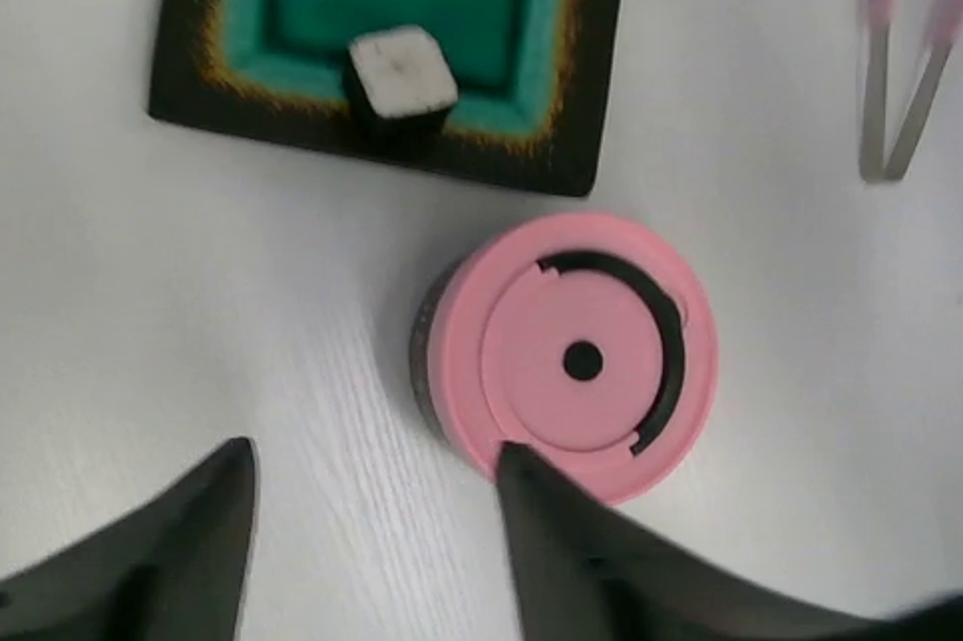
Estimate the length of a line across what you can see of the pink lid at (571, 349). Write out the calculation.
Actual size ≈ 12.4 cm
Endpoints: (433, 317), (714, 383)
Size in the image = √((714 − 433)² + (383 − 317)²) = 289 px
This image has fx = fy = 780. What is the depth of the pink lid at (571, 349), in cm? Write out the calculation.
Distance = focal length × actual size ÷ size in the image = 780 × 12.4 ÷ 289 = 33.5 cm
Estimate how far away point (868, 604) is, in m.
0.437
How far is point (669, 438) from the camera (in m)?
0.322
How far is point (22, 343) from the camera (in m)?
0.335
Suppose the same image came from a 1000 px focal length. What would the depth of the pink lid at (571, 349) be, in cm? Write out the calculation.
Distance = focal length × actual size ÷ size in the image = 1000 × 12.4 ÷ 289 = 42.9 cm
